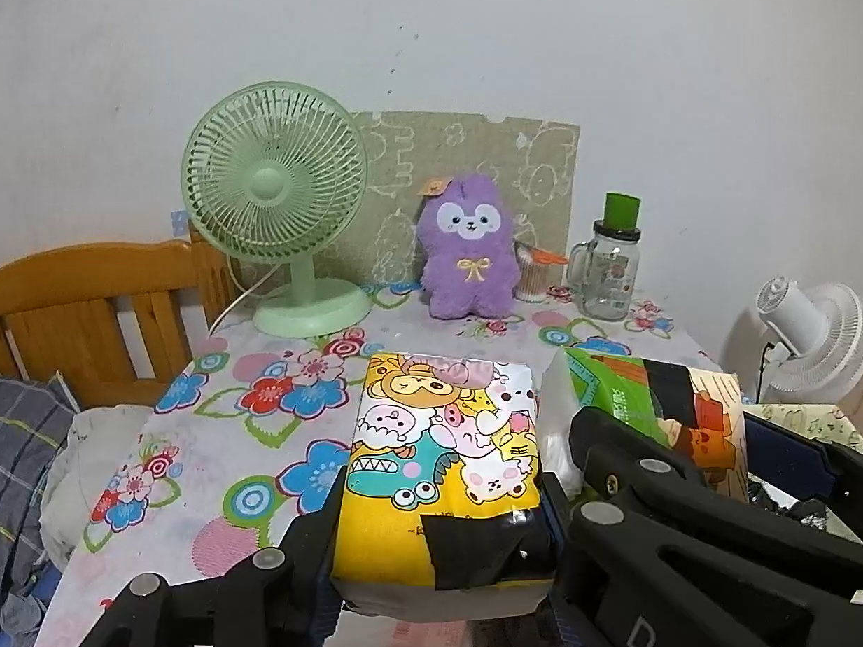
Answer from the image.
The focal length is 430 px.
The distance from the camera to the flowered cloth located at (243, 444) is three hundred seventy-one millimetres.
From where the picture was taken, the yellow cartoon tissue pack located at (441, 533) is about ninety millimetres away.
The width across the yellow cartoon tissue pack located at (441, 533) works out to forty-seven millimetres.
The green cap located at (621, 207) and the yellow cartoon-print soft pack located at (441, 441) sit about five hundred fifty-eight millimetres from each other.
